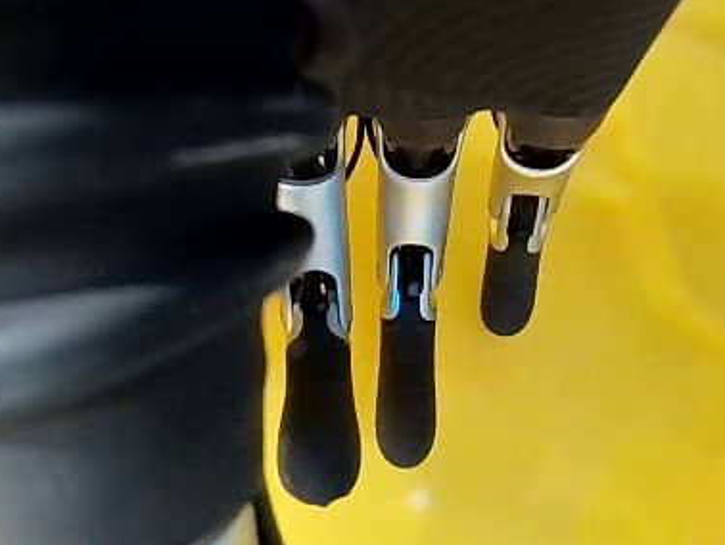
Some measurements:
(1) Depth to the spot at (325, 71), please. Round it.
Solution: 6 centimeters.
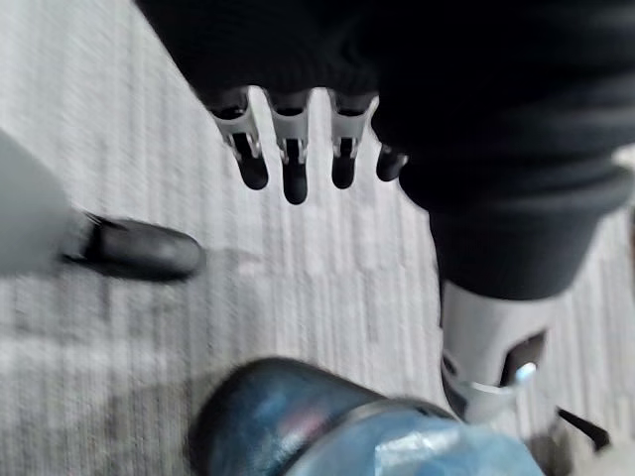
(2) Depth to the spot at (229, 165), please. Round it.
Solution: 40 centimeters.
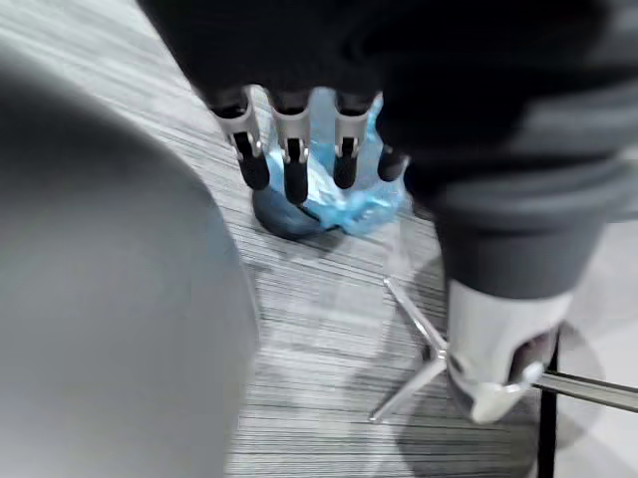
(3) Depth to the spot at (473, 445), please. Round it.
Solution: 78 centimeters.
